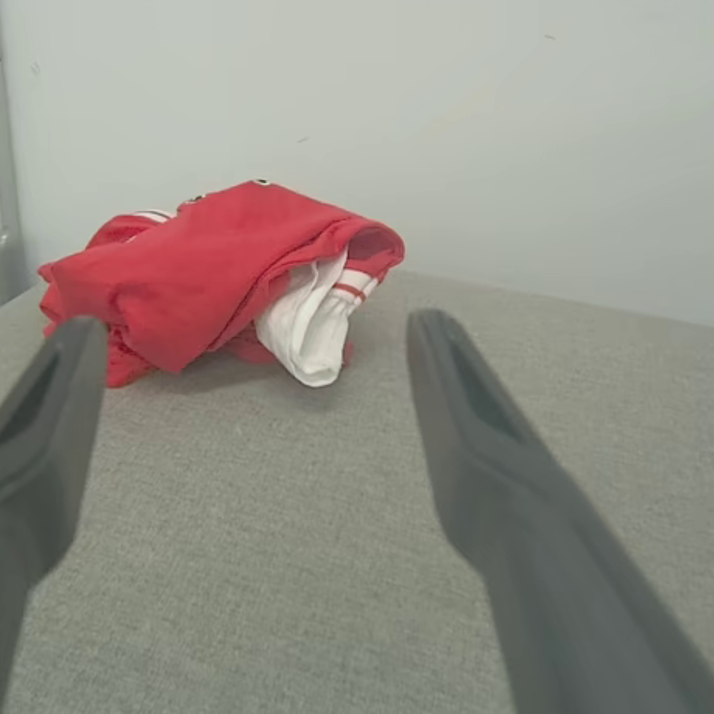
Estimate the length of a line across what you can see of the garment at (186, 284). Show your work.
Physical size ≈ 16.0 cm
Edge pixels: (50, 284), (376, 284)
Size in the image = 376 - 50 = 326 px
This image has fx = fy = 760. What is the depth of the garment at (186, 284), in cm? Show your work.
Depth = focal length * physical size / size in the image = 760 * 16.0 / 326 = 37.3 cm
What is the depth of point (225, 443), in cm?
34.8
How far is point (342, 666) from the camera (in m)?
0.249
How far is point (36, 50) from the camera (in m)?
0.787
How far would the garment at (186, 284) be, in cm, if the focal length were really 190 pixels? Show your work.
Depth = focal length * physical size / size in the image = 190 * 16.0 / 326 = 9.3 cm
